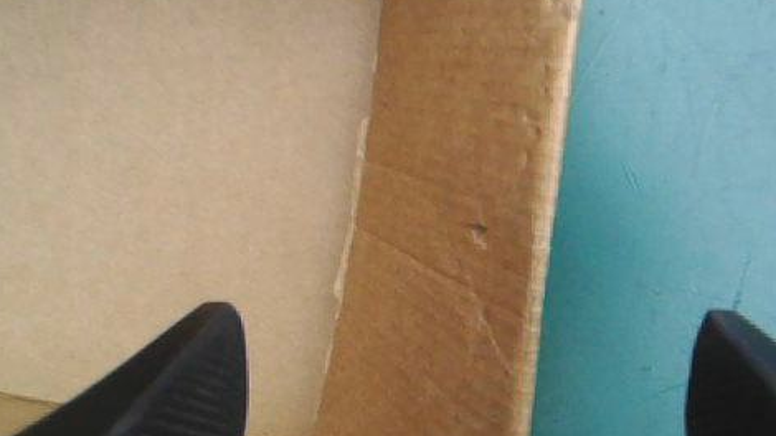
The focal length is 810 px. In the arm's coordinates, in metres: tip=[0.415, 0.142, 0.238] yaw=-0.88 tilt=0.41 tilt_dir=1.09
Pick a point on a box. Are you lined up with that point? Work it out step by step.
Box: pixel (253, 38)
Where the gripper would land: (502, 307)
Offset right in the image ≈ -0.100 m
Offset up in the image ≈ 0.071 m
Image right, in the arm's axes = (cos(yaw), sin(yaw)) = (cos(-0.88), sin(-0.88)) = (0.637, -0.771)
Image up, in the arm's axes = (-sin(yaw), cos(yaw)) = (0.771, 0.637)
Move = offset right × image right + offset up × image up = -0.100 × (0.637, -0.771) + 0.071 × (0.771, 0.637) = (-0.009, 0.122) m
Target = tip + move = (0.415, 0.142) + (-0.009, 0.122) = (0.406, 0.264) m
Length of the move = √((-0.009)² + 0.122²) = 0.122 m
Lined up (within 0.02 m)? 0.122 ≥ 0.02, so no
